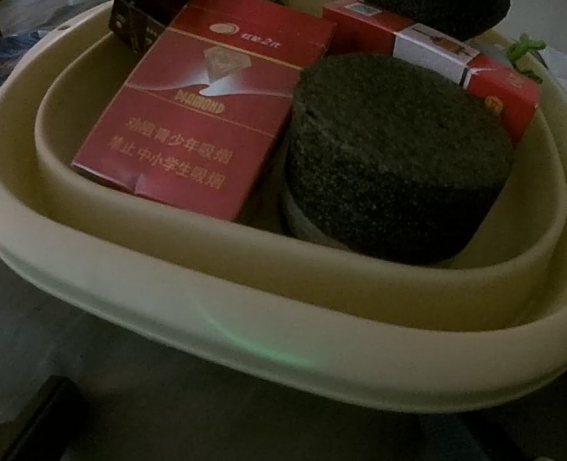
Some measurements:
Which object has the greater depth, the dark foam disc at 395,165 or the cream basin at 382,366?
dark foam disc
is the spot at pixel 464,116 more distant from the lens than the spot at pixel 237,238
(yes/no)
Yes
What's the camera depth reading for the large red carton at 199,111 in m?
0.108
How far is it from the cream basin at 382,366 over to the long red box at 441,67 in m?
0.105
